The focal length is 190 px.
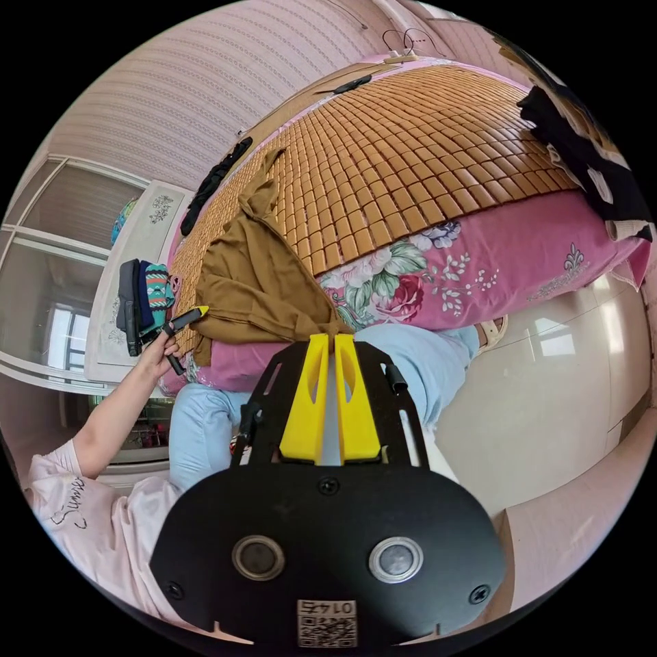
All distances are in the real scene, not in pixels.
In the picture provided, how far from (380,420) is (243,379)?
1.730 ft

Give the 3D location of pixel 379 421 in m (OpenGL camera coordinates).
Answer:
(0.020, -0.033, -0.066)

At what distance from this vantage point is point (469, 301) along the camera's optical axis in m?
0.230

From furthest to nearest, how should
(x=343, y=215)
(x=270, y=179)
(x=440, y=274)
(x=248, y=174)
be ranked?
(x=248, y=174) > (x=270, y=179) > (x=343, y=215) > (x=440, y=274)

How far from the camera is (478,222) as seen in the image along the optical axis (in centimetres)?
19.7

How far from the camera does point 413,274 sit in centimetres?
25.1

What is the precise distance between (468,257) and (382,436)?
0.881ft

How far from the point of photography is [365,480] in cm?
4.4

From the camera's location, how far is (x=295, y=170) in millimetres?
449

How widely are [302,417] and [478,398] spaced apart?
2.798ft

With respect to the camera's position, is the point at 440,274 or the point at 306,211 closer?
the point at 440,274

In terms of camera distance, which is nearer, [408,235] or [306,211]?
[408,235]

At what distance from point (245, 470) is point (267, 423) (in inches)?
0.85

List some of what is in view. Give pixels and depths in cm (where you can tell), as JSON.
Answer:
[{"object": "glossy floor", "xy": [561, 424]}, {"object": "pink floral sheet", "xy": [480, 266], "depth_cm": 20.5}]

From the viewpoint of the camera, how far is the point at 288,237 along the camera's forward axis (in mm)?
398

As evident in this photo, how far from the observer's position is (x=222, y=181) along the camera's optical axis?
1003 millimetres

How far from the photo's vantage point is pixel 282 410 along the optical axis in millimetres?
72

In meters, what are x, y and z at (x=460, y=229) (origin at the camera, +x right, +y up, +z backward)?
(0.193, 0.149, -0.213)
